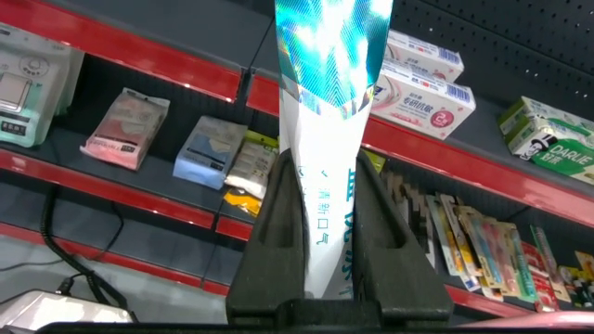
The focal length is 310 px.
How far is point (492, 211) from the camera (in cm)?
93.9
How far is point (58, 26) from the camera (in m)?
0.371
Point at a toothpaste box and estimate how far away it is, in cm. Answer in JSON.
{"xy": [421, 102], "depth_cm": 37.8}
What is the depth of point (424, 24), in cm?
59.7
